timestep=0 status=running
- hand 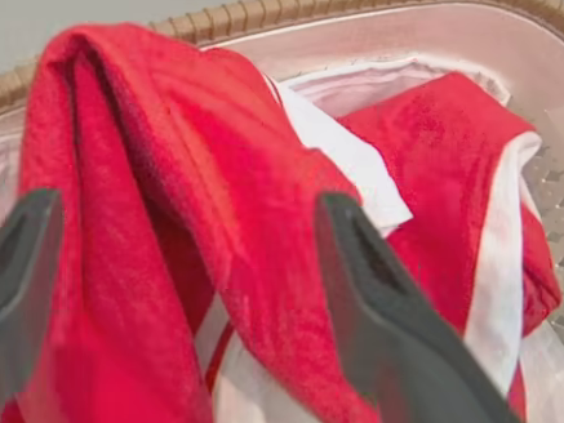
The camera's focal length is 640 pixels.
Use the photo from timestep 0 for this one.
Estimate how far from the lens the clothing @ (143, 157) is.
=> 145 mm.
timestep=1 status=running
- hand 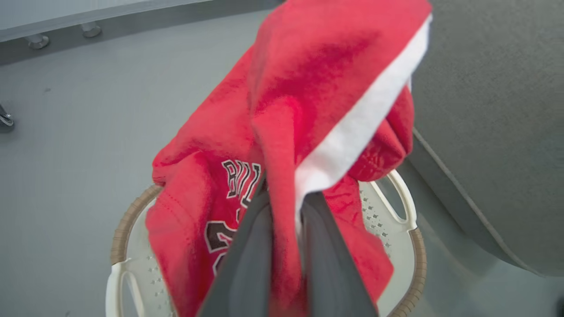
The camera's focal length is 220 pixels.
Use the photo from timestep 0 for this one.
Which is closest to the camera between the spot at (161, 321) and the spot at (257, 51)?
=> The spot at (161, 321).
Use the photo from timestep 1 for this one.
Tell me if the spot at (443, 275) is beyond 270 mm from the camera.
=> Yes.
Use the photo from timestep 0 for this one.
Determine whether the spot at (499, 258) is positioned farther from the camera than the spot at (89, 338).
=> Yes.
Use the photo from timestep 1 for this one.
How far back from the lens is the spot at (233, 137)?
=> 120 mm.
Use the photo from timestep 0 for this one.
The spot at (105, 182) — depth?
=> 147 mm.
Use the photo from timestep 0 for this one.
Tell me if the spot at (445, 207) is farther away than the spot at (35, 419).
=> Yes.
